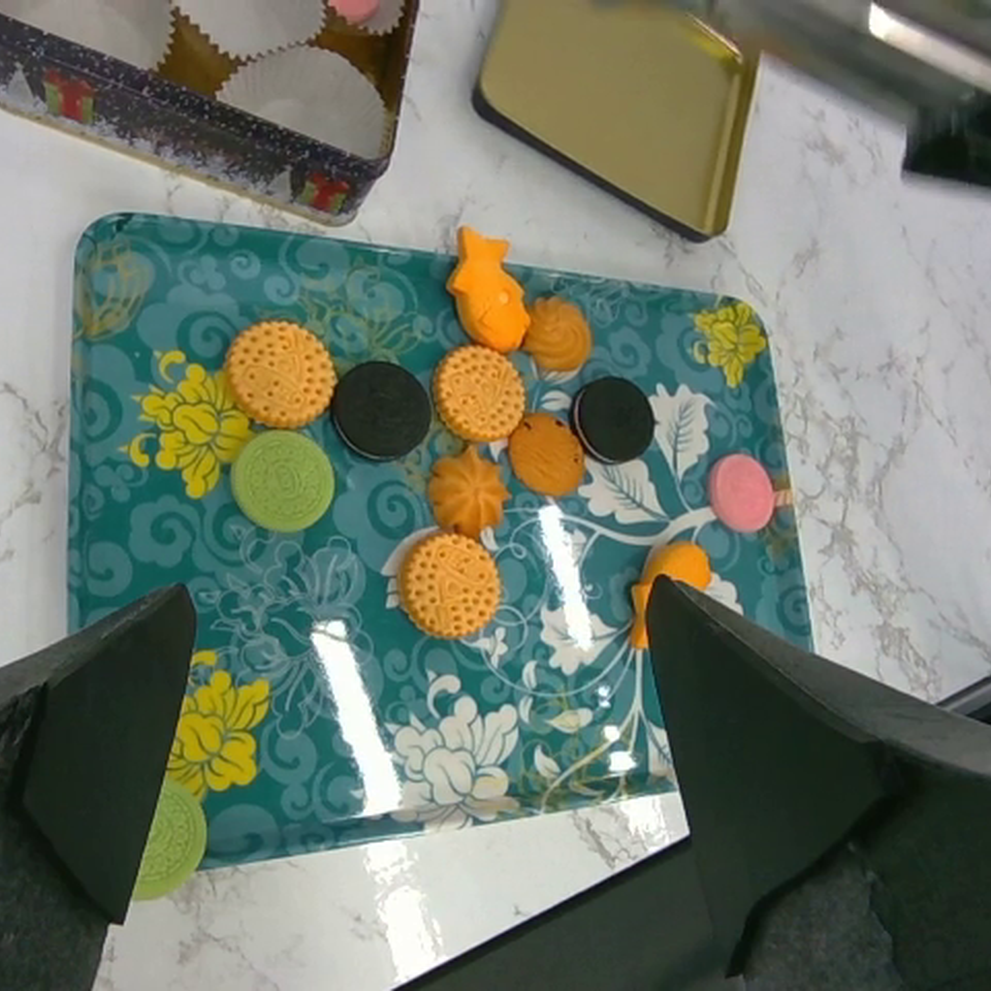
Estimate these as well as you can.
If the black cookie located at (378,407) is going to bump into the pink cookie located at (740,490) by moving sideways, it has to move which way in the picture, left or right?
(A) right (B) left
(A) right
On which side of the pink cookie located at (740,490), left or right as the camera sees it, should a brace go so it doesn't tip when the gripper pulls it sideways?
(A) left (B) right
(A) left
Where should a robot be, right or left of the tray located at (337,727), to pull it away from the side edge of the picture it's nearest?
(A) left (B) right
(B) right
